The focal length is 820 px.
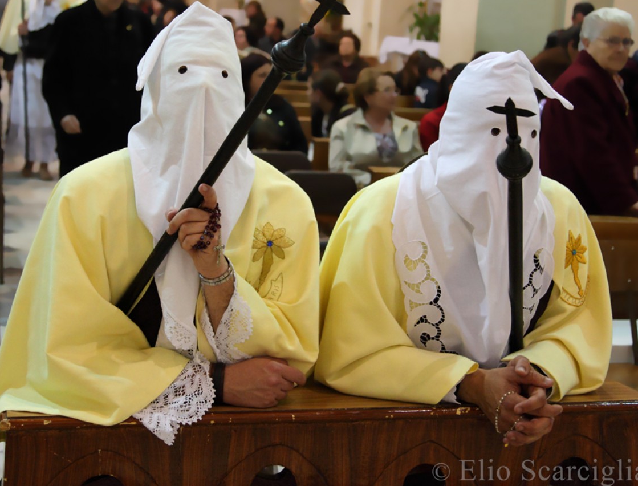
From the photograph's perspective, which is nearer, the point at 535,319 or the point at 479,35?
the point at 535,319

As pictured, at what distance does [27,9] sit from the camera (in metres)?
6.81

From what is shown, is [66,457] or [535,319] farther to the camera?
[535,319]

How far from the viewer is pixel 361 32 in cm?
1075

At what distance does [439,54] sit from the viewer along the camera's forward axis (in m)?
9.56

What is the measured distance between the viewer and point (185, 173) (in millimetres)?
1993

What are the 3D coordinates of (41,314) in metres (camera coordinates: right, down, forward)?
(-0.69, 0.18, 2.04)

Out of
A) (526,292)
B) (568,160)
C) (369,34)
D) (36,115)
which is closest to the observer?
(526,292)

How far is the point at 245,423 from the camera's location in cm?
200

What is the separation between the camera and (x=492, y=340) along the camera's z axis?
88.1 inches

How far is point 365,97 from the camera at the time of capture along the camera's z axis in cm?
545

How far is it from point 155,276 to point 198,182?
34 centimetres

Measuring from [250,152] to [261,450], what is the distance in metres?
0.80

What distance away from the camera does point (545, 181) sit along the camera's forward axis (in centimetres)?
252

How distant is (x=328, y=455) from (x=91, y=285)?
0.73 metres

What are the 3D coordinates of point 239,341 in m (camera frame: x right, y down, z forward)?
(-0.20, 0.25, 2.07)

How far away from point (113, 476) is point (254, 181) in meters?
0.84

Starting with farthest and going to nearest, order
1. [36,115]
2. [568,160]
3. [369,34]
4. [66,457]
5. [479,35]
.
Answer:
[369,34] → [479,35] → [36,115] → [568,160] → [66,457]

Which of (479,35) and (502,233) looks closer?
(502,233)

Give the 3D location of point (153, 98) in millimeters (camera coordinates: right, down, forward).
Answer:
(-423, -368, 2083)

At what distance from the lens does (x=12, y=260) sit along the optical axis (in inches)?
214

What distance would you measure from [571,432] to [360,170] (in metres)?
3.18

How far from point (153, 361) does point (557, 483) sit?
1.34 meters
